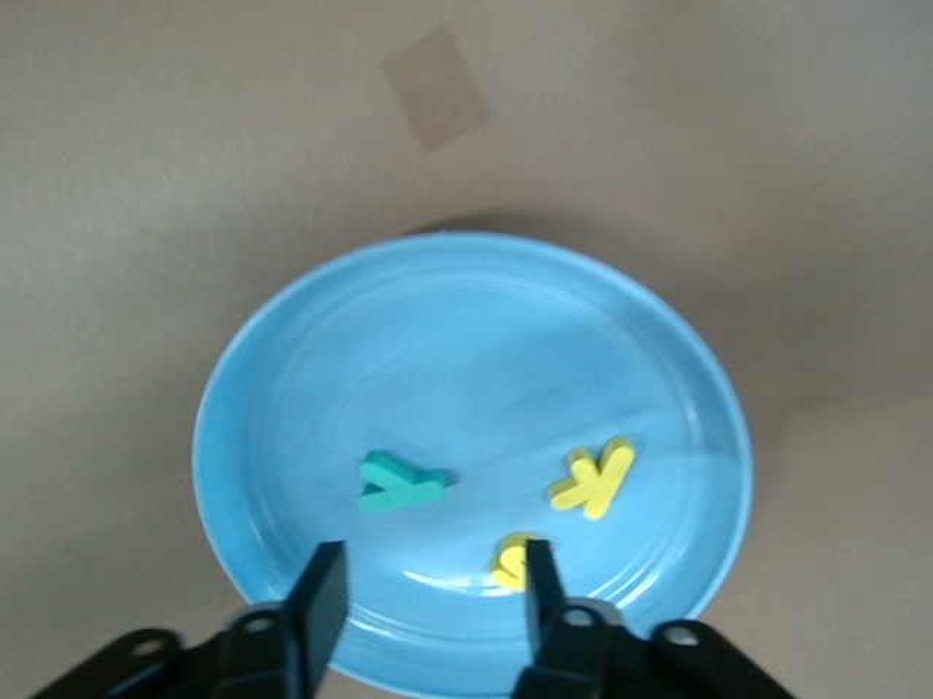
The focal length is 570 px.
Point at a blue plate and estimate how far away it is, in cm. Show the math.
Position in the image: (474, 356)
Edge pixels: (222, 561), (710, 353)
Span in pixels = √((710 - 222)² + (561 - 353)²) = 530 px
Actual span ≈ 19.2 cm
Depth = focal length × actual span / span in pixels = 570 × 19.2 / 530 = 20.6 cm
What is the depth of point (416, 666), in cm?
24.3
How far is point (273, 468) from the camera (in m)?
0.215
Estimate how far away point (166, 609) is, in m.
0.262
